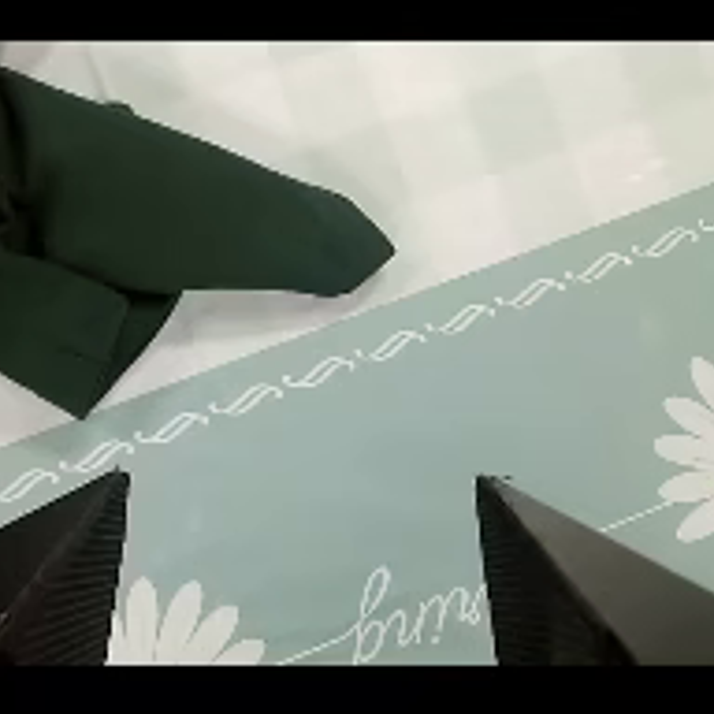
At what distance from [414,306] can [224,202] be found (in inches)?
4.00

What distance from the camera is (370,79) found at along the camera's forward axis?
0.41 m

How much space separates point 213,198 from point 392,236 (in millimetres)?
89

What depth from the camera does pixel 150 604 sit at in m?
0.39

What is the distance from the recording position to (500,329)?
0.41 meters

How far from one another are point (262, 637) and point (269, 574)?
0.092 feet

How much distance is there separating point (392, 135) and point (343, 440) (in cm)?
14.1

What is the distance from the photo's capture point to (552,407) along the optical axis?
417 millimetres

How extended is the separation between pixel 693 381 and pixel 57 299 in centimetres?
29.1

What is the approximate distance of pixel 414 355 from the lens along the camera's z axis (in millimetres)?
408

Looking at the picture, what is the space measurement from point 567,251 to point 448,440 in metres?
0.10

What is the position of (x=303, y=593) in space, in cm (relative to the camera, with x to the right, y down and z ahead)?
(-2.4, 10.5, 39.6)

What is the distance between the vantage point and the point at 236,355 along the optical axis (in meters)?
0.40

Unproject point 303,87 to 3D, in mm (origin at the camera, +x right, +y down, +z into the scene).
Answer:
(-24, -122, 405)

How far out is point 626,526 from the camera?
42.1 centimetres

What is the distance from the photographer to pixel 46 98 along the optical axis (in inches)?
14.19

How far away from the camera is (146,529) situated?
38.6 cm

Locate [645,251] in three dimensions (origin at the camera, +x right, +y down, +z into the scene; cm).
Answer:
(13.5, -5.0, 42.7)
